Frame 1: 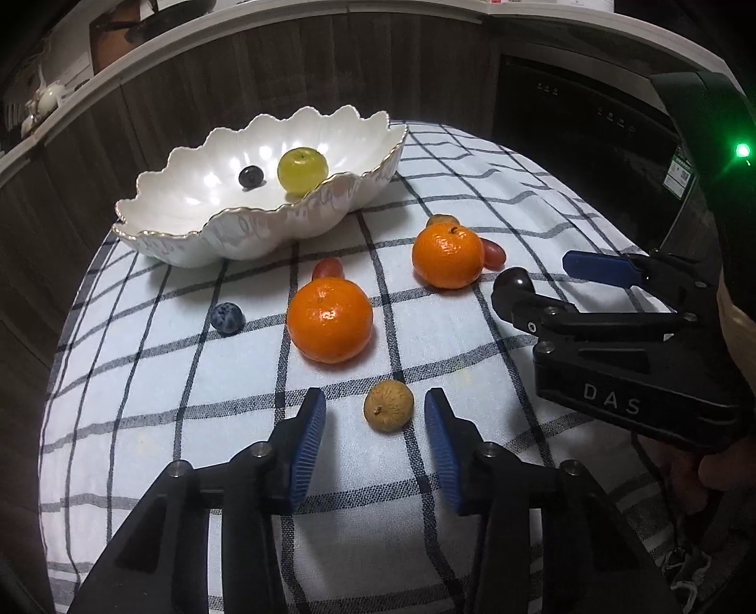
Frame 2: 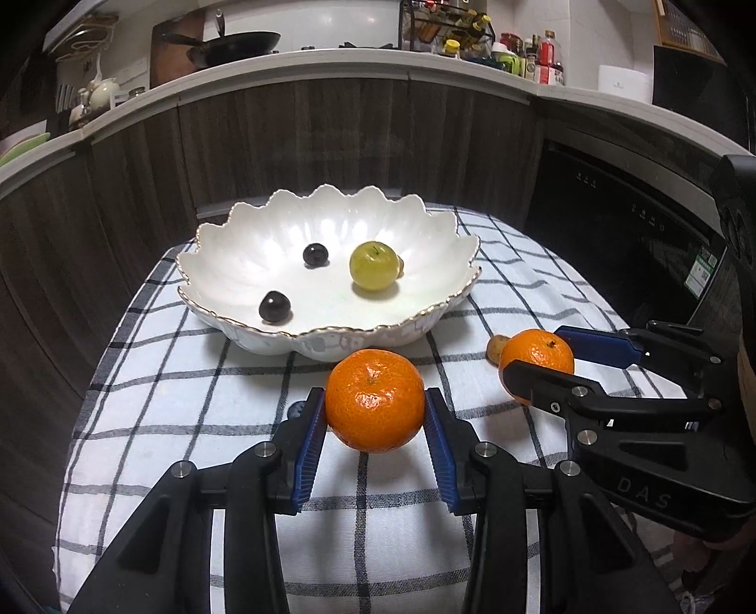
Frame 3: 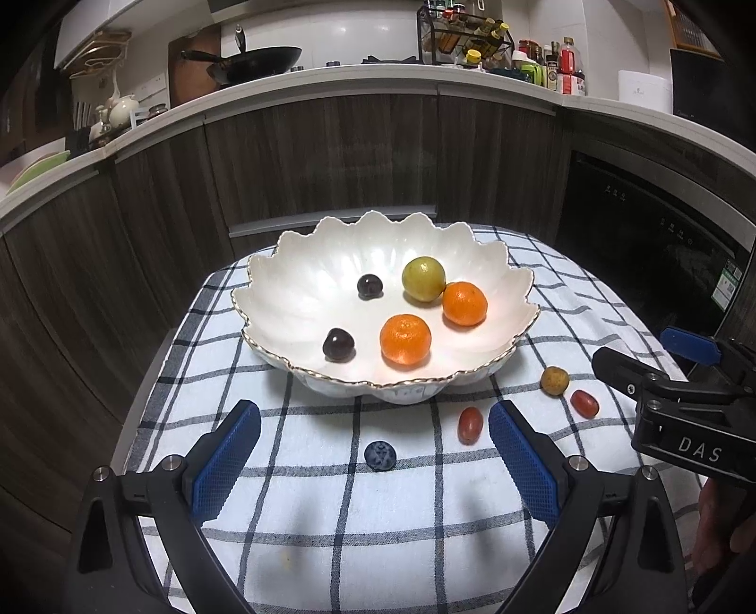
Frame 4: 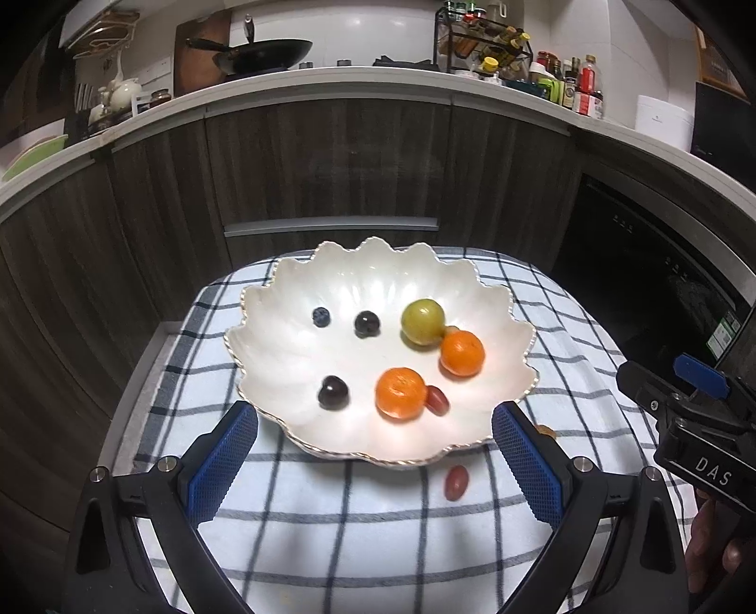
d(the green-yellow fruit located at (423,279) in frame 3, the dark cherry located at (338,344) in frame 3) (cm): 11.4
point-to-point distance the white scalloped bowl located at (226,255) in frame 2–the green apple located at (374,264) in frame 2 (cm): 16.8
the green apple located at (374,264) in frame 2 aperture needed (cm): 4.8
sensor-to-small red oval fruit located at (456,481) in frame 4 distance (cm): 19.7
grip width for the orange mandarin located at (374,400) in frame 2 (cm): 3.9
